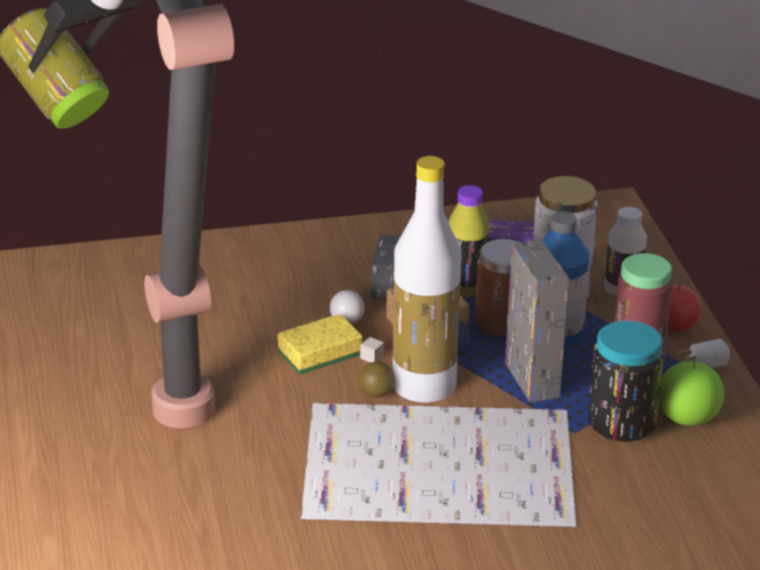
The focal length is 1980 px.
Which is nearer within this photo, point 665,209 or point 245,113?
point 665,209

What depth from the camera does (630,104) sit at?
15.992 feet

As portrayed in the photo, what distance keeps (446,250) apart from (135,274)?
20.02 inches

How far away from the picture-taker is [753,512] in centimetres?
215.7

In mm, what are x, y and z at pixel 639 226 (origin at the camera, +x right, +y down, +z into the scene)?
(326, -73, 2476)

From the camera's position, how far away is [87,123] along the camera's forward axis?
187.55 inches

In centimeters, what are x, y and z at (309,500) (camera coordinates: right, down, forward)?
(-7.8, 23.6, 216.5)

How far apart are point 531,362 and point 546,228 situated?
0.216 metres

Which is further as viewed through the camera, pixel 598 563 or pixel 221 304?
pixel 221 304

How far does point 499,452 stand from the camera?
223.9 centimetres

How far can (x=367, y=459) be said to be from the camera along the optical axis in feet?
7.304

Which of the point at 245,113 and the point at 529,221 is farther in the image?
the point at 245,113

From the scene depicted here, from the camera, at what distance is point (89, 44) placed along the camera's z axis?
2564mm

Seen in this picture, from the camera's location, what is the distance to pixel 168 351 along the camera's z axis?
223.2cm

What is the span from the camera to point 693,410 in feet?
7.377

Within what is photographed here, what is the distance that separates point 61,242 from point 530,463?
2276 millimetres

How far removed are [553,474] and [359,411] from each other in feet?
0.806
